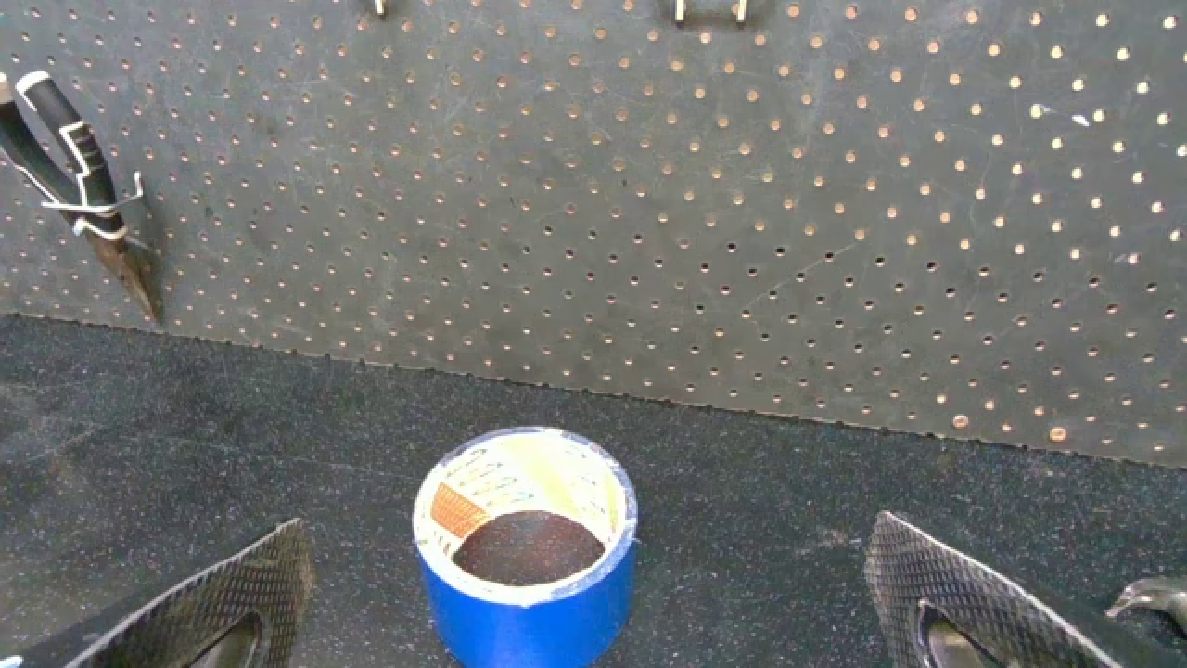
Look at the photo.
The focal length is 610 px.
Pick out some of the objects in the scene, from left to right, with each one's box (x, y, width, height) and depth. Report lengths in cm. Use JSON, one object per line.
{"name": "black metal pegboard", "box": [0, 0, 1187, 466], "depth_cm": 29.3}
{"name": "pliers with black handles", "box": [0, 71, 160, 250], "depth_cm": 36.4}
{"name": "blue tape roll", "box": [414, 427, 224, 241], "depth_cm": 20.5}

